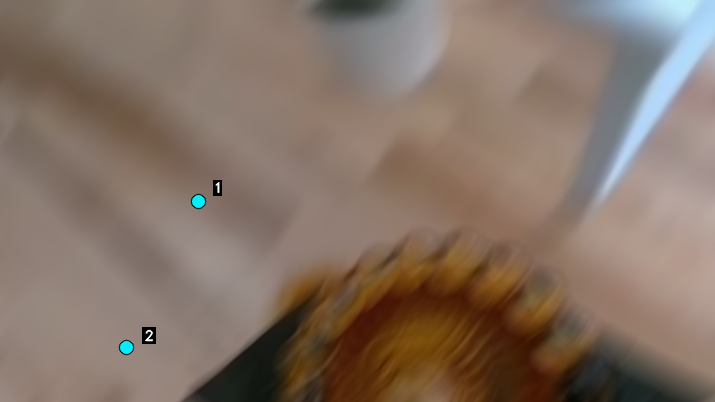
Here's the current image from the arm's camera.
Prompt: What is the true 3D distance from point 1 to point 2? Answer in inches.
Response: 3.9 inches

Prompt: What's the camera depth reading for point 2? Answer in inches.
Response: 12.8 inches

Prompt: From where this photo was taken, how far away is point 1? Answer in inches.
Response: 13.7 inches

